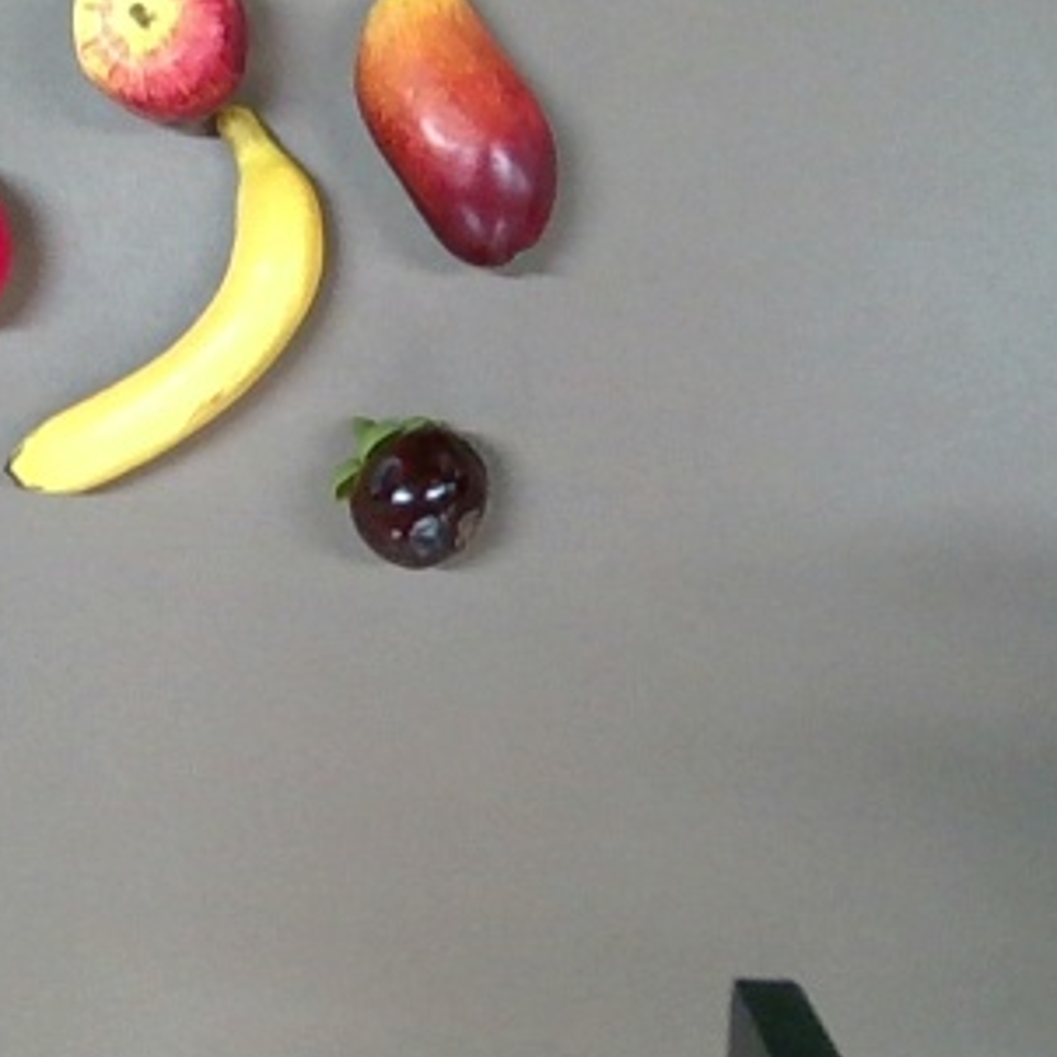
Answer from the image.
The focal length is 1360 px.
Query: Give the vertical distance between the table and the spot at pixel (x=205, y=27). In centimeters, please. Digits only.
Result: 5.9
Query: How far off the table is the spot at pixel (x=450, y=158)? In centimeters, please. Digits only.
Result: 5.3
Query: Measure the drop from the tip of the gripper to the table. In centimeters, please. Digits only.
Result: 45.2
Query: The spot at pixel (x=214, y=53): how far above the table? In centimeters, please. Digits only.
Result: 5.5
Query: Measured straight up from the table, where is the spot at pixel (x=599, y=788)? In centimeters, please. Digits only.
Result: 0.0
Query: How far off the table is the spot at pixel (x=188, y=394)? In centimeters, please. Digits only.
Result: 3.8
